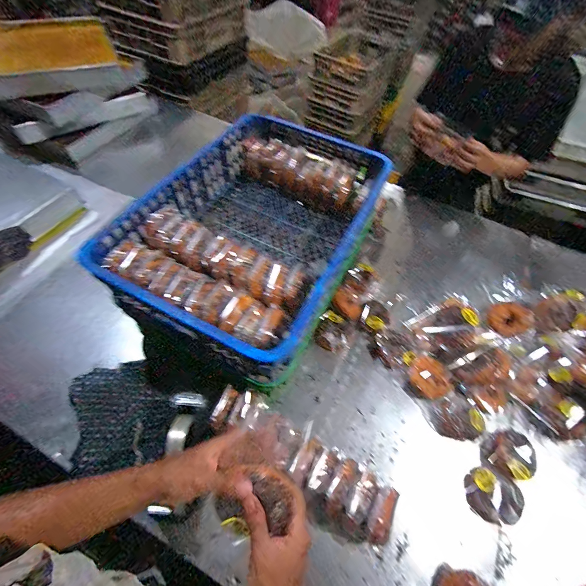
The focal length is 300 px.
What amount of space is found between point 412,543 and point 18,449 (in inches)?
28.64

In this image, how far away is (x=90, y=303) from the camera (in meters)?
0.780

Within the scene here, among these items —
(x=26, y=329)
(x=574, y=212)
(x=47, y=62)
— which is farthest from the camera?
(x=574, y=212)

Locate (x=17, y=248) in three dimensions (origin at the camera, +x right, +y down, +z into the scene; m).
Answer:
(-0.718, -0.117, 0.785)

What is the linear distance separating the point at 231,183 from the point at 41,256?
539 millimetres

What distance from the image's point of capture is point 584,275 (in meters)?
1.036

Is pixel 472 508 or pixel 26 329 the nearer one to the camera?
pixel 472 508

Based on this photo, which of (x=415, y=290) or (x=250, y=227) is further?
(x=415, y=290)

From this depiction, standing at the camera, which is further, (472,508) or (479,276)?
(479,276)

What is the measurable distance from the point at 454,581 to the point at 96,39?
1.602 metres

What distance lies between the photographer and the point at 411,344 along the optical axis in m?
0.720

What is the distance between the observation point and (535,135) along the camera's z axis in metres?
0.890

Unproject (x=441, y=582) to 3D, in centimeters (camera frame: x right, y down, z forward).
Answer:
(24.9, 48.6, 50.4)

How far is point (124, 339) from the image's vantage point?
2.525ft

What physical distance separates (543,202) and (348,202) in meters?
0.837

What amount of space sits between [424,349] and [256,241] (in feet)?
1.559

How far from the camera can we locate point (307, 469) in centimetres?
52.8

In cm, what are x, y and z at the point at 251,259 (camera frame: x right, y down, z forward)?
(-8.3, -6.7, 59.7)

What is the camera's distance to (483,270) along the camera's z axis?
91.9 cm

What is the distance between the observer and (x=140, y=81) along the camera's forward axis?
110.6 centimetres

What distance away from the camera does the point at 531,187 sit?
1.101 metres

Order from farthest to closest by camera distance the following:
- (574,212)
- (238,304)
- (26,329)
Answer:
(574,212) > (26,329) > (238,304)

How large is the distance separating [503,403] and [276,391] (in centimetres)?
49.4
